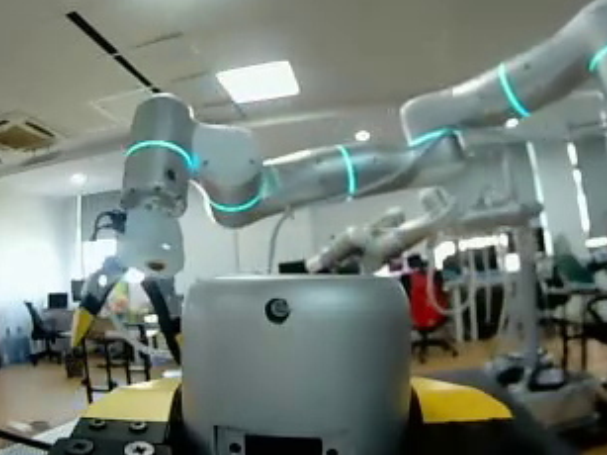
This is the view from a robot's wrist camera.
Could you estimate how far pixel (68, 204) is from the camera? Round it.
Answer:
About 19 ft
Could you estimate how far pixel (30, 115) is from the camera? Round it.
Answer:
About 11 ft
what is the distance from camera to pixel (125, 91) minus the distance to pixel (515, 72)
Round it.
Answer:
About 9 ft
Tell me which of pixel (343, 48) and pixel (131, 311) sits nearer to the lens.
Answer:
Pixel (131, 311)
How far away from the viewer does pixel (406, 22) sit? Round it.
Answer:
About 9 ft
